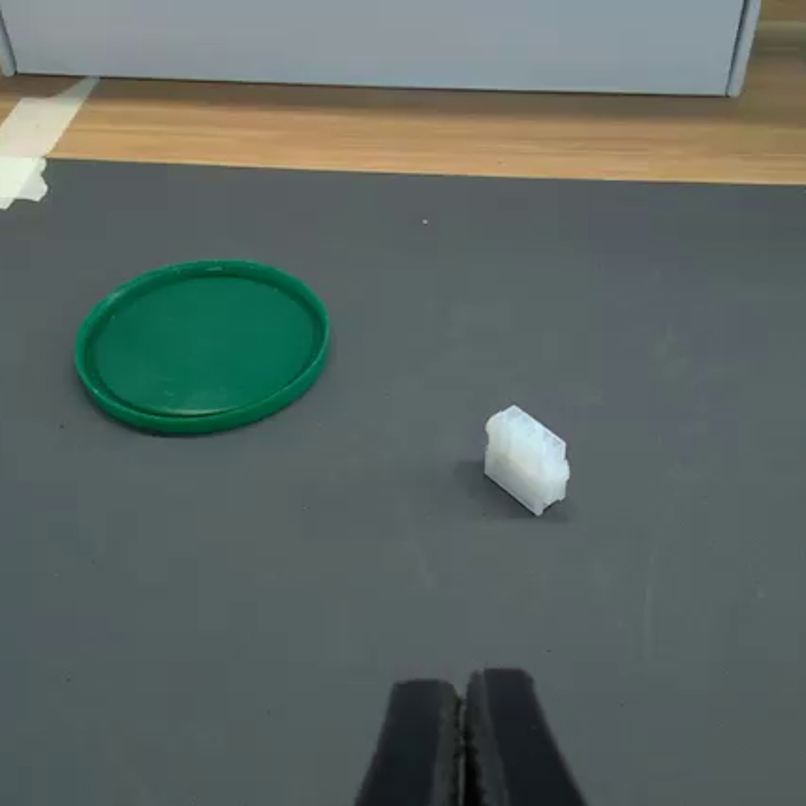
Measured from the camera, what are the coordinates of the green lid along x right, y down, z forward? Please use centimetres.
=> (-7.3, -3.7, 40.3)
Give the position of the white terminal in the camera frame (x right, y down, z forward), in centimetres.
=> (3.6, 0.3, 34.7)
